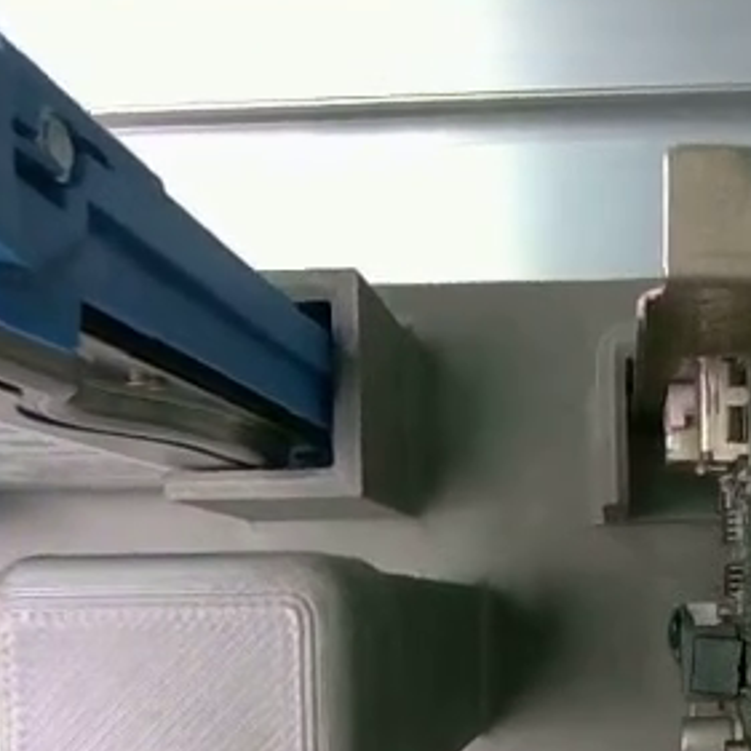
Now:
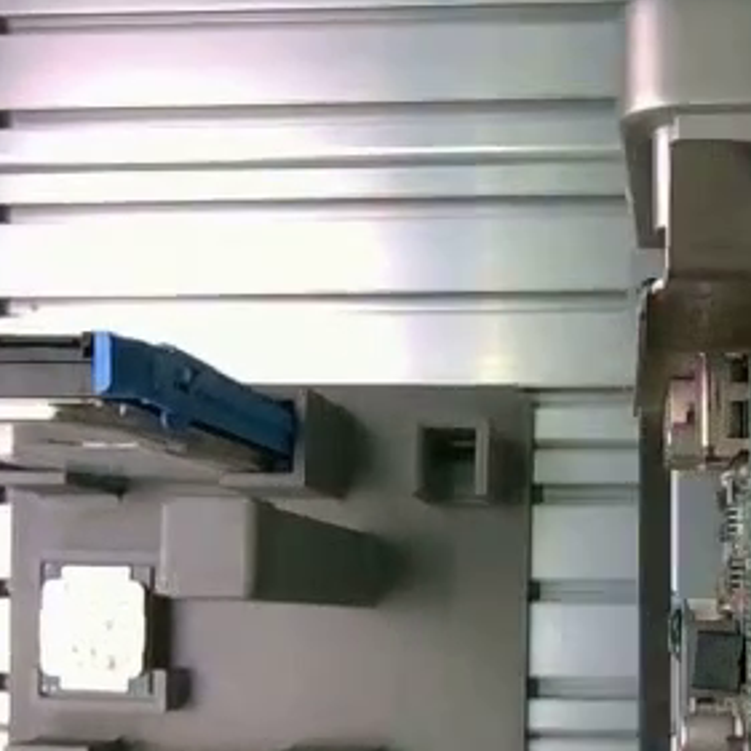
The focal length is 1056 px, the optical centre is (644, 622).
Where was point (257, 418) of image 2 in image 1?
[260, 334]
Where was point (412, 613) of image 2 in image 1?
[572, 742]
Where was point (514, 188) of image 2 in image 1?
out of view
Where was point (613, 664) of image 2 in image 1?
out of view
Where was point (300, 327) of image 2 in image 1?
[316, 177]
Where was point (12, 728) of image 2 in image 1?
out of view
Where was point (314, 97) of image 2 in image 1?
out of view
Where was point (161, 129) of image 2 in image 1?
out of view
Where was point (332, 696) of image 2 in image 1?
out of view
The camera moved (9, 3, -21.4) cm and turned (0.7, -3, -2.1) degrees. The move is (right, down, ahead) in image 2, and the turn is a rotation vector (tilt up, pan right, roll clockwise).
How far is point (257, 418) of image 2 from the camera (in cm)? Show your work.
Match in image 1: (260, 334)
Lens distortion: small
Corrected for the turn = (260, 334) rotated by (-0.7, 3, 2.1) degrees = (333, 340)
Disparity in y = 340 − 418 = -78 px
Pixels from centre = 340 − 622 = -282 px
Depth = (focal length × move down − pixels from centre × move ahead) ÷ disparity = (1056 × 3 − (-282) × (-21.4)) ÷ (-78) = (3168 − 6034.8) ÷ (-78) = -2866.8 ÷ (-78) = 36.8 cm
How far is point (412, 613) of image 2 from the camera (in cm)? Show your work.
Match in image 1: (572, 742)
Lens distortion: small
Corrected for the turn = (572, 742) rotated by (-0.7, 3, 2.1) degrees = (623, 753)
Disparity in x = 623 − 412 = 211 px
Pixels from centre = 623 − 644 = -21 px
Depth = (focal length × move right − pixels from centre × move ahead) ÷ disparity = (1056 × 9 − (-21) × (-21.4)) ÷ 211 = (9504 − 449.4) ÷ 211 = 9054.6 ÷ 211 = 42.9 cm
